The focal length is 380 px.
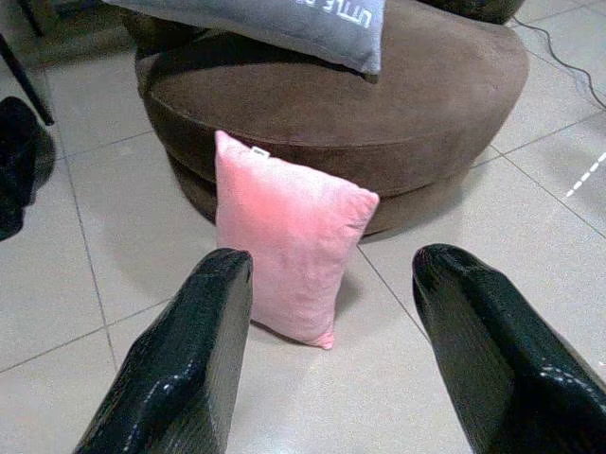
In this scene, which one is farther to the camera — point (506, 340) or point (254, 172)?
point (254, 172)

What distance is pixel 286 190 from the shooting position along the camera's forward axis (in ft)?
1.84

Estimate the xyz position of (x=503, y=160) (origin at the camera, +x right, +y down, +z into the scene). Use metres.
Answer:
(0.574, -0.181, 1.097)

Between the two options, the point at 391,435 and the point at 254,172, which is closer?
the point at 254,172

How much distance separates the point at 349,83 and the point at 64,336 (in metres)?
0.71

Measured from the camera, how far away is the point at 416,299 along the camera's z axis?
0.10 meters

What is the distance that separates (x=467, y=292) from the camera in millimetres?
75

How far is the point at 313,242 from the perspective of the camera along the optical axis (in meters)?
0.57

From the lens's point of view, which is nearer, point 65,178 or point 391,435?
point 391,435

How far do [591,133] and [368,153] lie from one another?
3.189 feet

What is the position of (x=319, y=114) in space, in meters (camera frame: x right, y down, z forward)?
(0.028, -0.173, 0.612)

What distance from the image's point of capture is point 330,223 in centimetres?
55.0

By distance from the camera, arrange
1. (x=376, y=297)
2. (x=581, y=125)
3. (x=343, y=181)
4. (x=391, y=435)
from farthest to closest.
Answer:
(x=581, y=125)
(x=376, y=297)
(x=391, y=435)
(x=343, y=181)

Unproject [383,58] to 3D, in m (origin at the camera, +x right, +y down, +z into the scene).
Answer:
(0.140, -0.286, 0.663)

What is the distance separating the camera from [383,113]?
2.058ft

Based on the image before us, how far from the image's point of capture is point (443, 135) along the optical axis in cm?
67.2

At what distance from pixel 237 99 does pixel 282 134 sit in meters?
0.09

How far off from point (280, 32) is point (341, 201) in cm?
28.0

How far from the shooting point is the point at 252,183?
0.57 meters

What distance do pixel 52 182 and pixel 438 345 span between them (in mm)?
1102

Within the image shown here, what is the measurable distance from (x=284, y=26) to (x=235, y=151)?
20.1 cm

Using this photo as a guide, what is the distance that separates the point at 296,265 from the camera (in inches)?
23.58

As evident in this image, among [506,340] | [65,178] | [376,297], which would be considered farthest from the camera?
[65,178]
